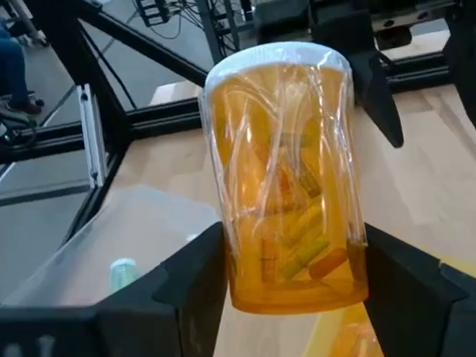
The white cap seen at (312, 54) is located 0.057 meters from the end effector's fingertips.
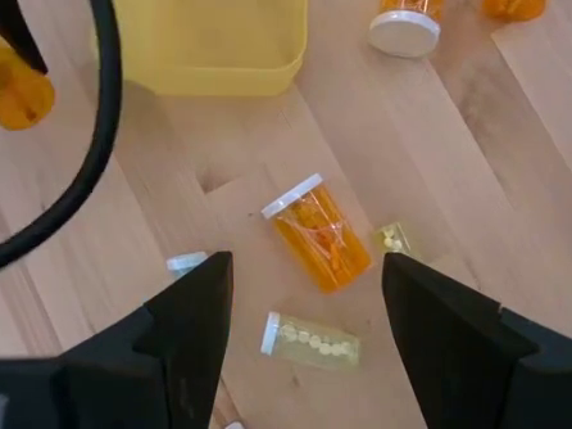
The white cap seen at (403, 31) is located 0.217 meters from the end effector's fingertips.
